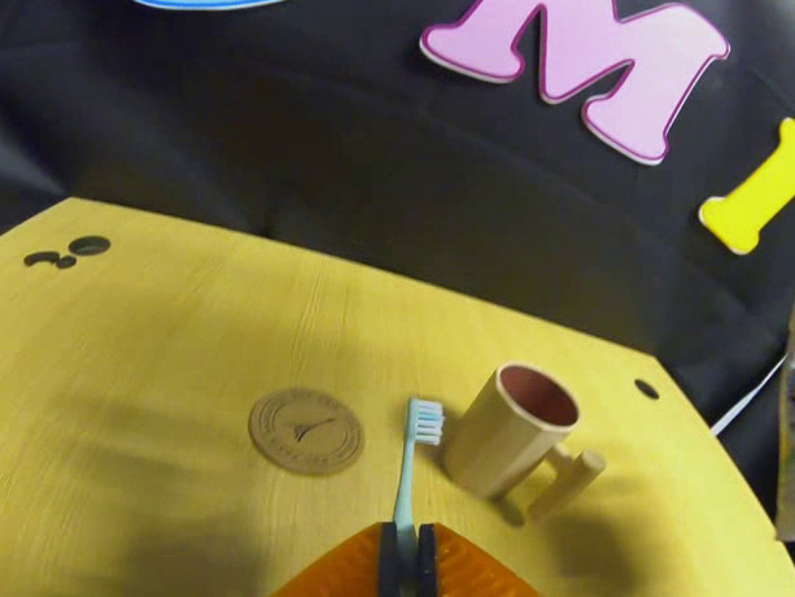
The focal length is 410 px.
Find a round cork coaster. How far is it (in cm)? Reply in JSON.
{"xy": [306, 431], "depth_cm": 31.0}
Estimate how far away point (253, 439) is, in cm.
28.3
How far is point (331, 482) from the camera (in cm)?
28.0
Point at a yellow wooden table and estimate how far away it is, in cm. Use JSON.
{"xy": [77, 391], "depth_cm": 23.8}
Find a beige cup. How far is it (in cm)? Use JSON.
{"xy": [507, 432], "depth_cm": 27.1}
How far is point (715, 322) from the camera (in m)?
0.666
